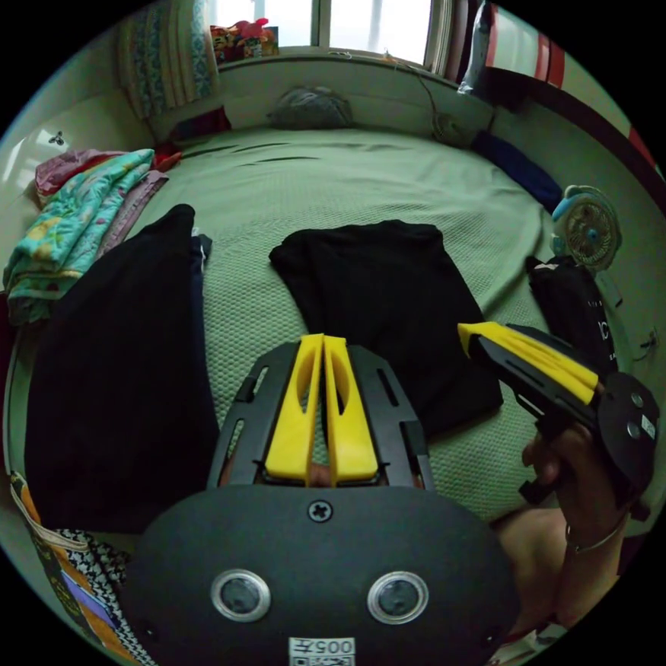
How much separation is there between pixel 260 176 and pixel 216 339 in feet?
1.911

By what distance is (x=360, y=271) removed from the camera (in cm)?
35.2

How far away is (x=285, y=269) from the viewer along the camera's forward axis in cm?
34.8

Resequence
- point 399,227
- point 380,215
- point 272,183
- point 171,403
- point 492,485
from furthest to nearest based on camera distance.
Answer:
1. point 272,183
2. point 380,215
3. point 399,227
4. point 492,485
5. point 171,403

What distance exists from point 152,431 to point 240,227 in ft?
1.388

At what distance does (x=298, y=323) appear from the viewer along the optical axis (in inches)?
12.37

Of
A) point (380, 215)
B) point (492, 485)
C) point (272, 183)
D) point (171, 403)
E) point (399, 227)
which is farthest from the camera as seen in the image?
point (272, 183)

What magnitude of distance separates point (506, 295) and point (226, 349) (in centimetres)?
56.3

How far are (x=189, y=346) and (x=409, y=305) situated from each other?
1.072 feet

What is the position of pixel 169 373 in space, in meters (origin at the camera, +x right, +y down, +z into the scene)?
(-0.193, 0.044, 0.205)

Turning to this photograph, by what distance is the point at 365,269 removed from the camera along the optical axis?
0.355 metres

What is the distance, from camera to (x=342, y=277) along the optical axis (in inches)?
13.47

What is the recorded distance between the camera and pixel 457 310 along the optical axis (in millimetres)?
337

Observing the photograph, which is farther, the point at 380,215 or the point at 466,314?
the point at 380,215

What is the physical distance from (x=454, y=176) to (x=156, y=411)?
3.948 feet

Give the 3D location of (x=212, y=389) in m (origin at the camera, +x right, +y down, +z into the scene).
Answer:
(-0.168, 0.077, 0.264)

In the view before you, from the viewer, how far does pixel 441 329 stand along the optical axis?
1.068ft

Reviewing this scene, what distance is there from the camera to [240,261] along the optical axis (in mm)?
364

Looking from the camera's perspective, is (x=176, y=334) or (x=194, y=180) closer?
(x=176, y=334)

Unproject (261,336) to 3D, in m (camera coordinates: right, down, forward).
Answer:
(-0.103, 0.003, 0.299)

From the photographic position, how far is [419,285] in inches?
13.91

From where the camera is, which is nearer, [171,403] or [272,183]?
[171,403]

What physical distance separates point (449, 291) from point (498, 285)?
0.538ft
